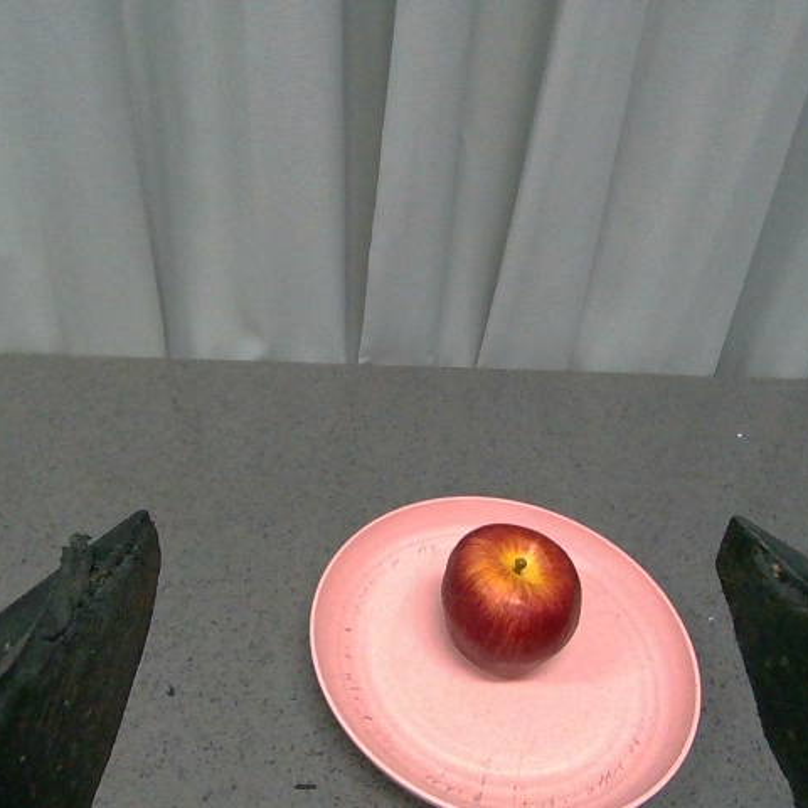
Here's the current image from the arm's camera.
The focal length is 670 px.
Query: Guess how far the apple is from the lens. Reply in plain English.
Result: From the viewpoint of this photo, the apple is 35.9 centimeters away.
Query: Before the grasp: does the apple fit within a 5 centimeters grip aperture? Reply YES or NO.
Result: NO.
